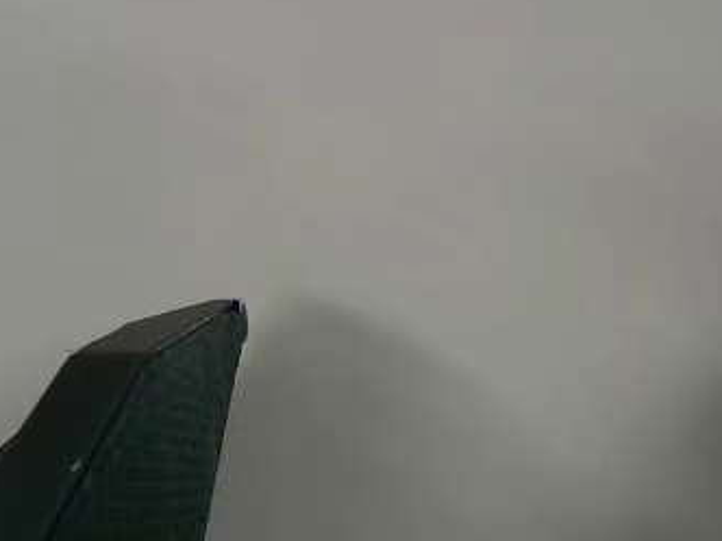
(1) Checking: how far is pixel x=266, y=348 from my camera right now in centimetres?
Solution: about 11.4 cm
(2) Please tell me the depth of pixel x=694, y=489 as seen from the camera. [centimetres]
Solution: about 9.1 cm
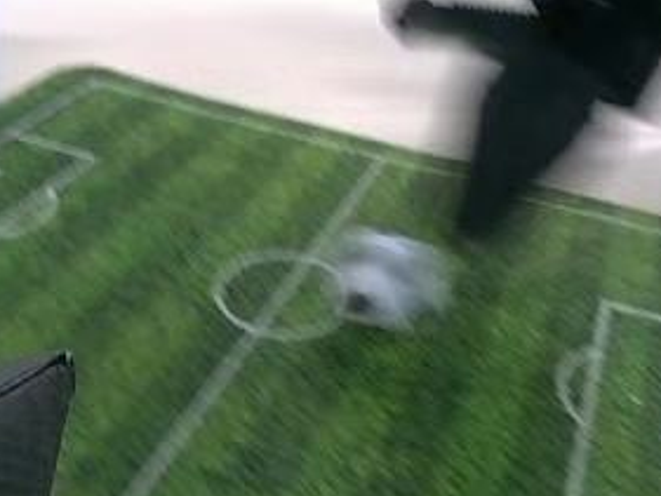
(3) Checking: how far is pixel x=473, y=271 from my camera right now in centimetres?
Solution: about 24.8 cm
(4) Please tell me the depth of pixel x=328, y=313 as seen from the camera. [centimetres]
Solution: about 22.3 cm
